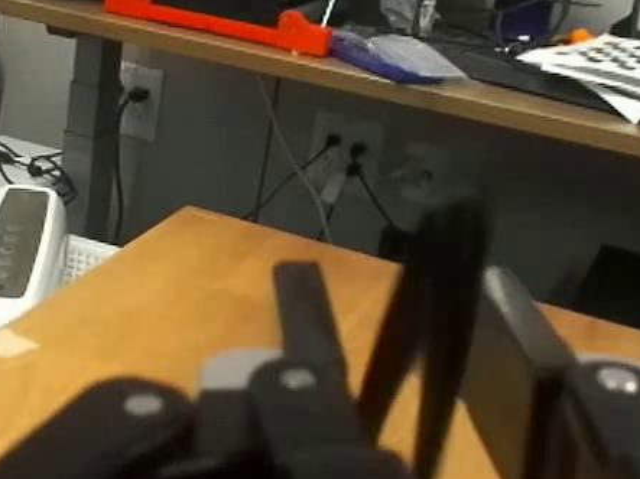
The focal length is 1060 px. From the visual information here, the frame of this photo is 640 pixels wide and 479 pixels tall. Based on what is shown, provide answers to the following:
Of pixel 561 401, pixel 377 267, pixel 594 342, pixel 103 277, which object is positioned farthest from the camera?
pixel 377 267

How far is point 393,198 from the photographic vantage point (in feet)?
7.163

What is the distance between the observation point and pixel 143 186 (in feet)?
7.741

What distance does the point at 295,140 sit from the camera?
220.7 cm

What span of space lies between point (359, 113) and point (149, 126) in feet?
1.563

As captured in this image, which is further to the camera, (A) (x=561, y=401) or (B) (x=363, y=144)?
(B) (x=363, y=144)

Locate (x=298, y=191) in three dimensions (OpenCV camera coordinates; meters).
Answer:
(-0.049, -0.103, 2.249)

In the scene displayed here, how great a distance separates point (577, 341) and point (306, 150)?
5.163 ft

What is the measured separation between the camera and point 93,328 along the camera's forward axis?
55.6 cm

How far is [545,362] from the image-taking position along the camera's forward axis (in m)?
0.137

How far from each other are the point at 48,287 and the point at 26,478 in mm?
1252

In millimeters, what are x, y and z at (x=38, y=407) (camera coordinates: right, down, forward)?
(-128, 77, 473)

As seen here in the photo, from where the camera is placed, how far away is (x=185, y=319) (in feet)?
1.923

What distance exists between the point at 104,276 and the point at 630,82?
94.6cm

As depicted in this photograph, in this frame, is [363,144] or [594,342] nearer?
[594,342]

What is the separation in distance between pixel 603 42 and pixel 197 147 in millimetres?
969

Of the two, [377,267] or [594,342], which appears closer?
[594,342]

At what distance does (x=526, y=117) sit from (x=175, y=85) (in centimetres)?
111.6

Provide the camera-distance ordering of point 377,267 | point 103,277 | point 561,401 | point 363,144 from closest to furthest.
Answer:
1. point 561,401
2. point 103,277
3. point 377,267
4. point 363,144

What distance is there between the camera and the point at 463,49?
1.528m

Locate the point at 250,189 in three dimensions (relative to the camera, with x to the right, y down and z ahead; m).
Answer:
(-0.152, -0.108, 2.286)

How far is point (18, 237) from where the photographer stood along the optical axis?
1.365 m

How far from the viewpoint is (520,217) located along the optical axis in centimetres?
210.0
